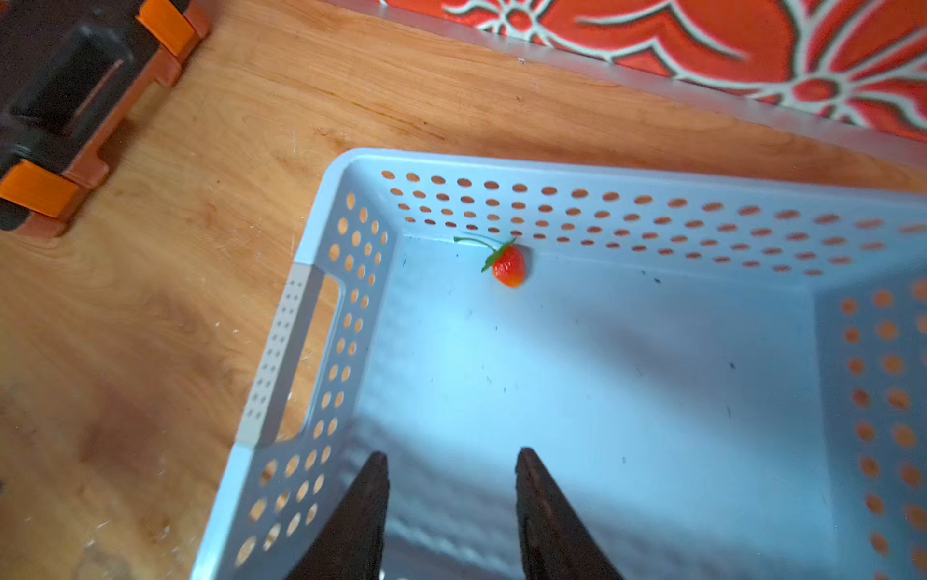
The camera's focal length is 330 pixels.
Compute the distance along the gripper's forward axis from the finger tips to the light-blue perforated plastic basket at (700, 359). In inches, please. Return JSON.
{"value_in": 3.8}
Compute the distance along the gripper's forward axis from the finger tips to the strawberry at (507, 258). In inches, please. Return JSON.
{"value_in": 5.5}
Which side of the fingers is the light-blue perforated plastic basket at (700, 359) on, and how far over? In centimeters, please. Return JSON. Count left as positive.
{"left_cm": -14.7}
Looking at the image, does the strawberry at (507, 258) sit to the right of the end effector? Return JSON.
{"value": true}
